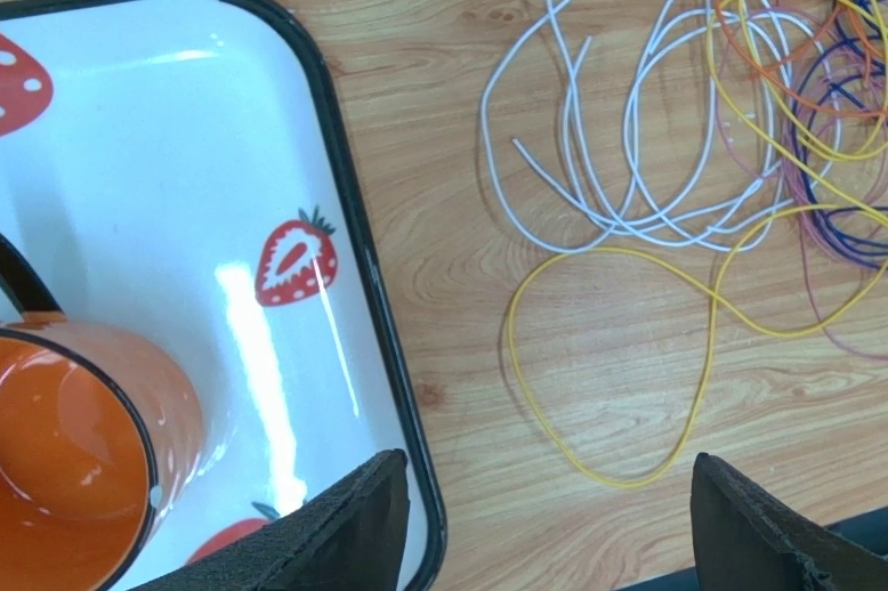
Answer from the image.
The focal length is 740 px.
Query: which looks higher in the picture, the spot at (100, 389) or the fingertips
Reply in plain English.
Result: In the picture, the spot at (100, 389) appears higher than the fingertips.
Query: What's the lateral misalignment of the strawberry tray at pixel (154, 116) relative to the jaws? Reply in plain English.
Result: Something like 15.5 centimeters left.
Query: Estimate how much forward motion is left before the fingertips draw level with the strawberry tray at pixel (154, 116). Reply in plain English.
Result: 17.8 centimeters more.
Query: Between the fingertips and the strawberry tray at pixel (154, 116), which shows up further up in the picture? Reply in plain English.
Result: In the picture, the strawberry tray at pixel (154, 116) appears further up.
